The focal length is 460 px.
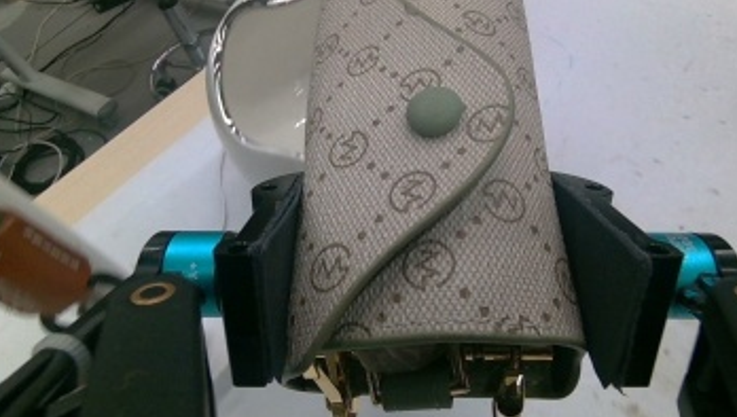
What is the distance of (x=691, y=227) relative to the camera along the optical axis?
0.761 ft

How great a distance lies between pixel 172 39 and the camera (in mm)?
1546

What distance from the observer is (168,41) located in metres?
1.545

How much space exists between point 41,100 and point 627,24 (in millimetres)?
1678

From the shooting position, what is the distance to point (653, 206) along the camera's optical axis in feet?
0.797

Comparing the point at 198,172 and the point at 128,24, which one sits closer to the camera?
the point at 198,172

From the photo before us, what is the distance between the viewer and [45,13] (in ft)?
5.914

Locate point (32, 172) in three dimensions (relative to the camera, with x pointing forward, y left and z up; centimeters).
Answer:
(129.9, 92.9, 10.0)

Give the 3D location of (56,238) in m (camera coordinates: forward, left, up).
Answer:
(0.141, 0.094, -0.009)

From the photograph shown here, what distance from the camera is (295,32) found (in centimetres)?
23.7

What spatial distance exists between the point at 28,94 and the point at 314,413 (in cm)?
171.6

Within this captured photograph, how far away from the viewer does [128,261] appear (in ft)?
0.923

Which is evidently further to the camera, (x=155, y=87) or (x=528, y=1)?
(x=155, y=87)

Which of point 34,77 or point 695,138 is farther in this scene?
point 34,77

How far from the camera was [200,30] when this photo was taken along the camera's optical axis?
148.9cm

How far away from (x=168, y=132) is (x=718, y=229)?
14.22 inches

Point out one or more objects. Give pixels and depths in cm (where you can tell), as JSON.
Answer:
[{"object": "bowl", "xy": [259, 98], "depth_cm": 24.3}, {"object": "grey-beige monogram key pouch", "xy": [418, 172]}]

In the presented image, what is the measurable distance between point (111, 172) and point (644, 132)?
363mm
